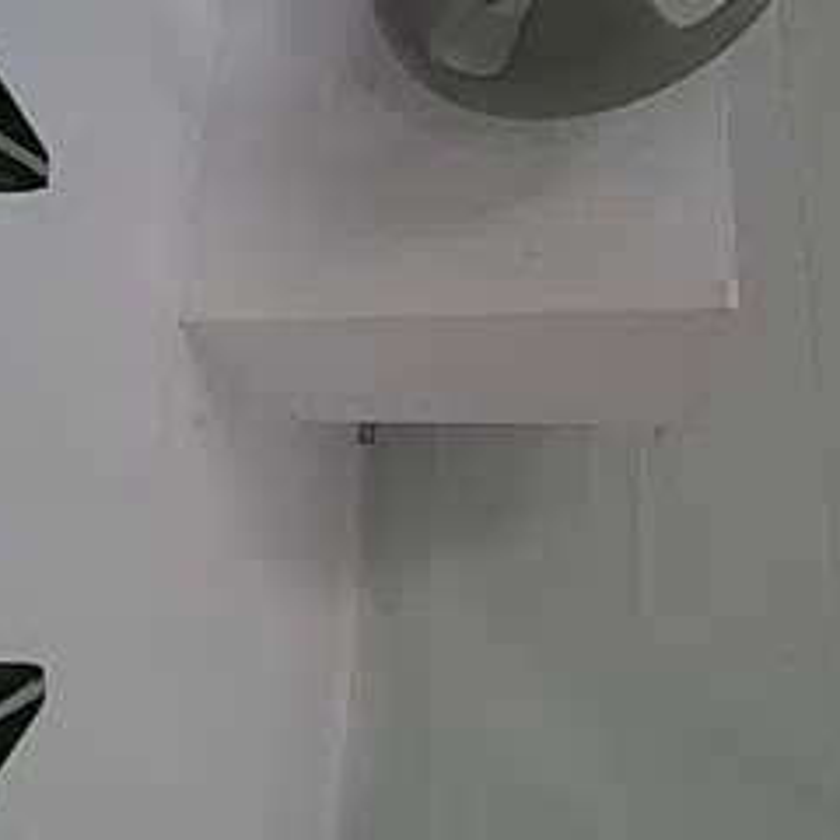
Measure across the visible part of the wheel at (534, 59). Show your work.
True span ≈ 20.3 cm
Edge pixels: (397, 59), (715, 59)
Span in the image = 715 - 397 = 318 px
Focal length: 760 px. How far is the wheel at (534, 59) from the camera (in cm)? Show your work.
Depth = focal length · true span / span in the image = 760 · 20.3 / 318 = 48.5 cm
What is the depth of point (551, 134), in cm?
55.9
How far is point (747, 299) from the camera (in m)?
1.075
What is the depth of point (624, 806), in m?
0.929
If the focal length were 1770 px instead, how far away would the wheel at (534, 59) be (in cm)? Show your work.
Depth = focal length · true span / span in the image = 1770 · 20.3 / 318 = 113.0 cm
